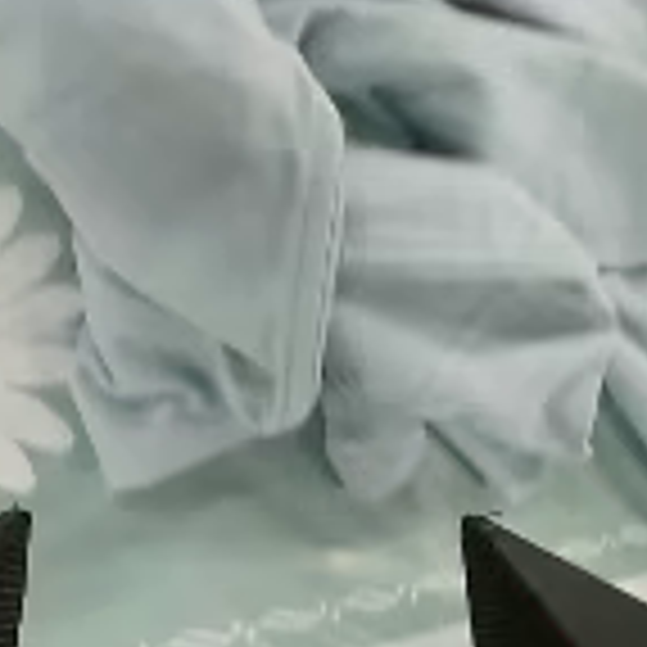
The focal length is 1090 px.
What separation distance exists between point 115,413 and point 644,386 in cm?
24.2

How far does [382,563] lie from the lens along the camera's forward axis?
40.3 cm

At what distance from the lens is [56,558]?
1.109ft

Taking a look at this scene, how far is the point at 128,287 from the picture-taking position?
0.341 meters

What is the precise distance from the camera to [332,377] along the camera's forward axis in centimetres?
38.8

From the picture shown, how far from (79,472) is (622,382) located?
0.794 ft

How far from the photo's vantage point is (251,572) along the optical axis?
1.229ft

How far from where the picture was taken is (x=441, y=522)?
417mm

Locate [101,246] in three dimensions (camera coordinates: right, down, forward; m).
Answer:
(-0.069, -0.024, 0.336)

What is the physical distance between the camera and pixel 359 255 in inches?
15.09

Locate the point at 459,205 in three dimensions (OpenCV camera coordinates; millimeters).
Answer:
(50, -43, 407)

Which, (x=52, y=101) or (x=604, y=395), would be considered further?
(x=604, y=395)

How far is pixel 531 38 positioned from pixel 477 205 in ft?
0.257

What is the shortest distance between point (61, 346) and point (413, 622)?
0.572 feet

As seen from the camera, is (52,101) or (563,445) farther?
(563,445)

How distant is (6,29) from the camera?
1.048 feet

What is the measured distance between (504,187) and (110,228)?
0.157 m

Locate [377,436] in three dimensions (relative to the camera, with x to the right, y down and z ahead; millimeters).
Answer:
(20, 42, 400)

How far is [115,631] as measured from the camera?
348mm

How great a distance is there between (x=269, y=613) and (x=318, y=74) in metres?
0.191

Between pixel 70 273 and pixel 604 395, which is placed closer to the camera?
pixel 70 273
